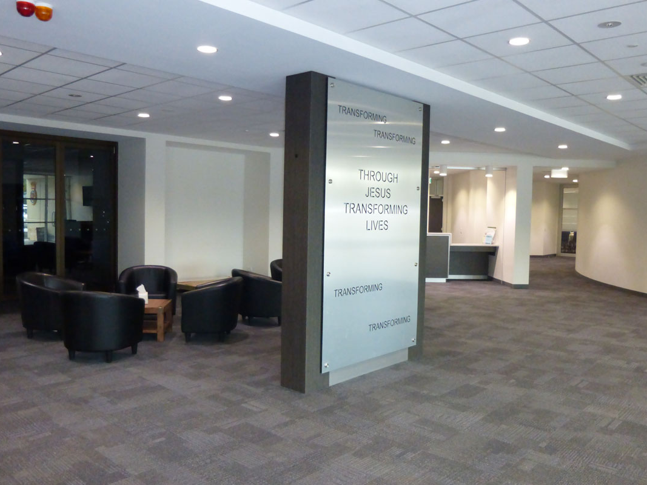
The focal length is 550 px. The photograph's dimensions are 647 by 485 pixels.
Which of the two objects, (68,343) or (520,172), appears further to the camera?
(520,172)

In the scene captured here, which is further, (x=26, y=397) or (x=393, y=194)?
(x=393, y=194)

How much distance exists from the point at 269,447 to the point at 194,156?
8652 millimetres

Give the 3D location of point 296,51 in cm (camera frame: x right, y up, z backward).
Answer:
(-22, 153, -439)

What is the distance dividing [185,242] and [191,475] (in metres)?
8.53

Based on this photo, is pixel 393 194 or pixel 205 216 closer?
pixel 393 194

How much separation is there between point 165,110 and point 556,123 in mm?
5439

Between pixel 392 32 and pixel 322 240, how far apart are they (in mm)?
1900

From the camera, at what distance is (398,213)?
598 cm

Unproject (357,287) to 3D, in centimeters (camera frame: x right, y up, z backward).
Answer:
(34, -45, -552)

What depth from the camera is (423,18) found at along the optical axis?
3941mm

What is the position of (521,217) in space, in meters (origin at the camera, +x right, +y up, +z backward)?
(4.51, 0.56, -12.62)

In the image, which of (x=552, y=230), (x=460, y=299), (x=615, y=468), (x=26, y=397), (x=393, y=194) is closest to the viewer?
(x=615, y=468)

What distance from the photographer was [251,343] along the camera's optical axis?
698cm

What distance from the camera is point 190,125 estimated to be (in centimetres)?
882

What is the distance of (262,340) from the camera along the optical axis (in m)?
7.17

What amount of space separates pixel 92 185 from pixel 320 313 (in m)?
7.09

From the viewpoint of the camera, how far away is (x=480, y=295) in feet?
37.6

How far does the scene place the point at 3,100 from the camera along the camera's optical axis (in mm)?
7062

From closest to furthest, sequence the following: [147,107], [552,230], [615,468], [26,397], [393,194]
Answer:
[615,468] → [26,397] → [393,194] → [147,107] → [552,230]

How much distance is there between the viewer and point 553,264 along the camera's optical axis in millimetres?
18251

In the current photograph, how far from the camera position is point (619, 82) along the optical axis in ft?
18.5

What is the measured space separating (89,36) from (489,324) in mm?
6785
